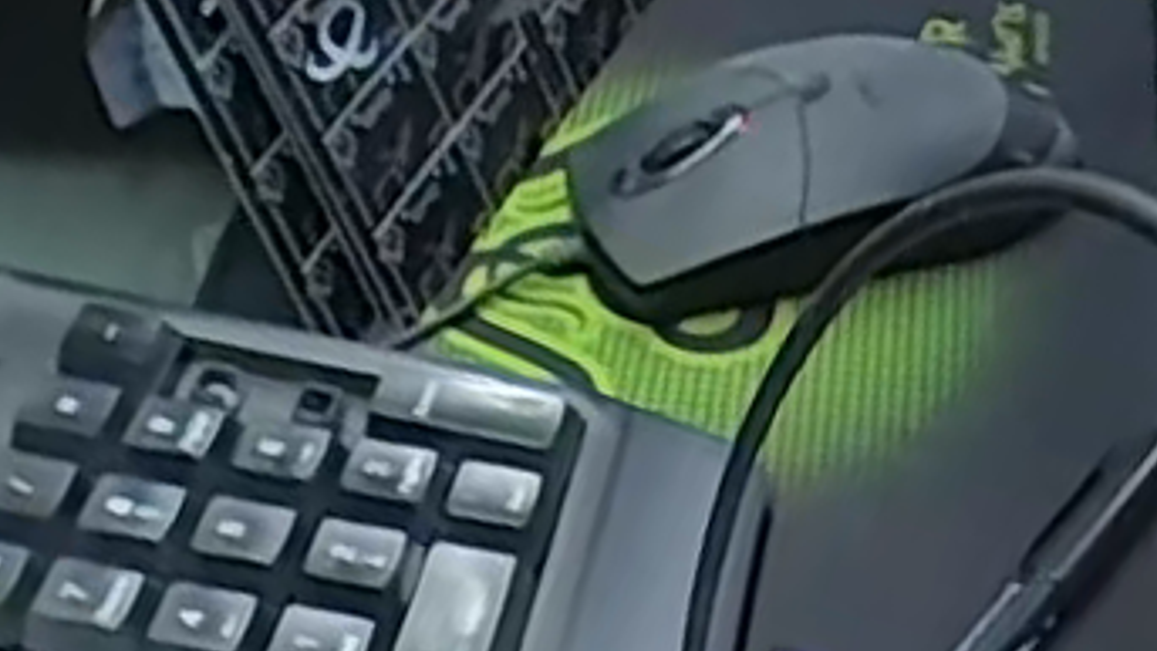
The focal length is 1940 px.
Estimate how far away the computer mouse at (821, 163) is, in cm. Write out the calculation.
Opposite edges: (588, 263), (988, 61)
Physical span ≈ 9.9 cm
Apparent span = sqrt((988 - 588)^2 + (263 - 61)^2) = 448 px
Distance = focal length * physical span / apparent span = 1940 * 9.9 / 448 = 42.9 cm
